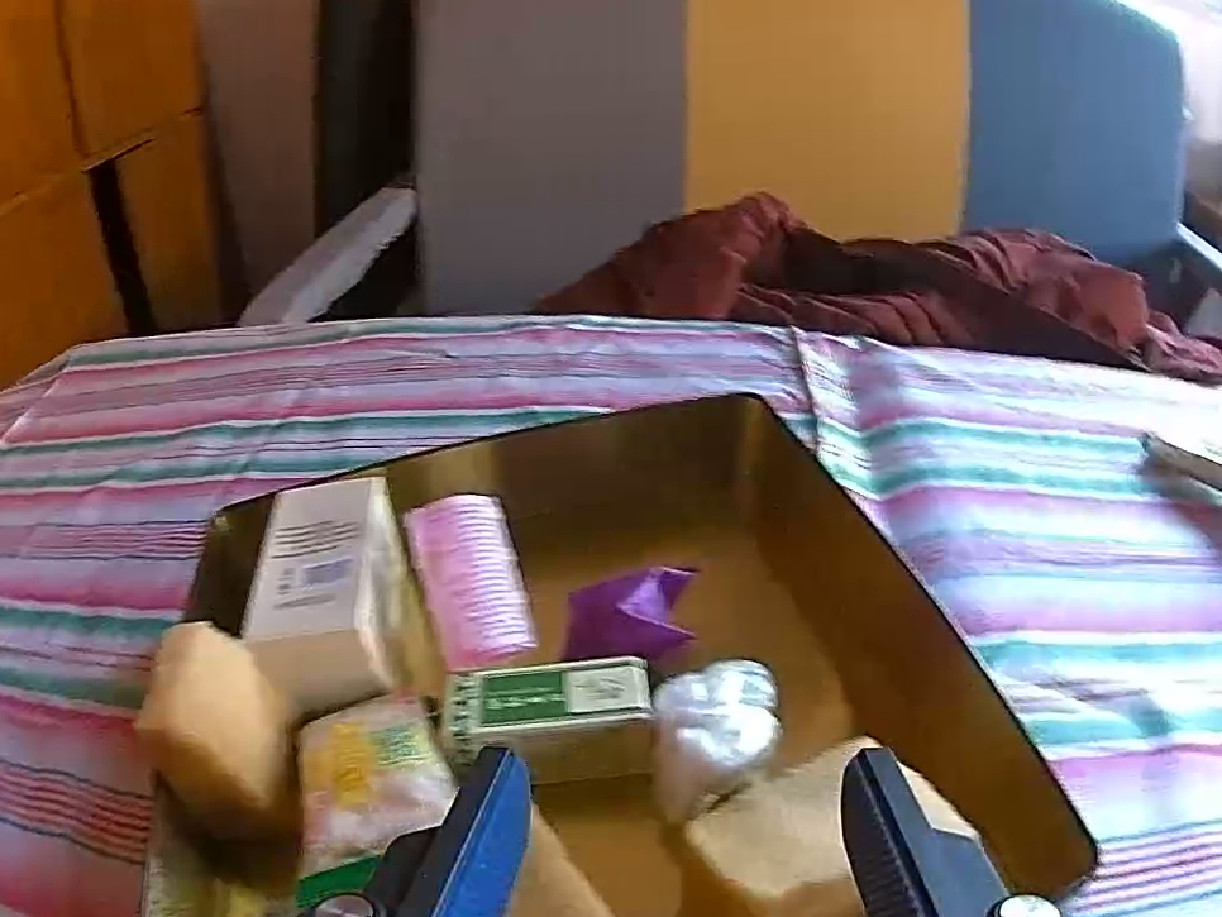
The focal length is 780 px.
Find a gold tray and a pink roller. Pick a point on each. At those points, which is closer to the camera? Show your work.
Gold tray: pixel (802, 583), depth ~ 35.3 cm
Pink roller: pixel (464, 560), depth ~ 28.6 cm
Comparison: 28.6 < 35.3
Closer: pink roller
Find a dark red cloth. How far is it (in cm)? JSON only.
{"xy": [1034, 292], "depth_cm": 62.1}
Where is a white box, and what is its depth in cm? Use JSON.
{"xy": [324, 612], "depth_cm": 26.8}
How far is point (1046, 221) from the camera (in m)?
0.932
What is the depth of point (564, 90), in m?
0.886
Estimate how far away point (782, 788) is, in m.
0.211
